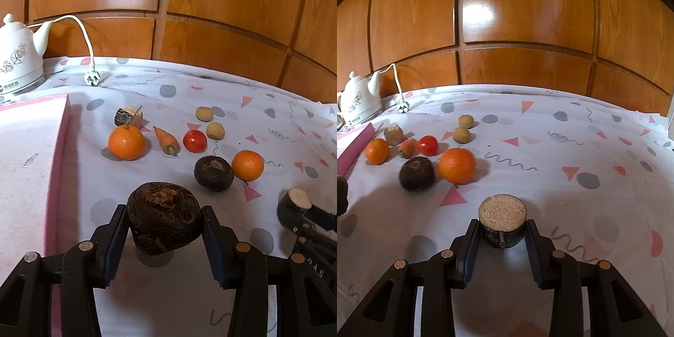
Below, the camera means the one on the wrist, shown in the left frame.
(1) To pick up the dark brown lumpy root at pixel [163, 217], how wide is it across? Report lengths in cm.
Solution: 4.2 cm.
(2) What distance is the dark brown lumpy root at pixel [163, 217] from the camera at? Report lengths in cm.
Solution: 10.1 cm.
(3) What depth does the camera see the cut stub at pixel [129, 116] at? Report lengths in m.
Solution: 0.231 m.
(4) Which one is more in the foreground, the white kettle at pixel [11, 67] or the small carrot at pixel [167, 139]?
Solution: The small carrot.
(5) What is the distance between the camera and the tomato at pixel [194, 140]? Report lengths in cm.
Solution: 23.4 cm.
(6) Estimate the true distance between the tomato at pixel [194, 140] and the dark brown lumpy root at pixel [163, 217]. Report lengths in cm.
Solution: 14.9 cm.
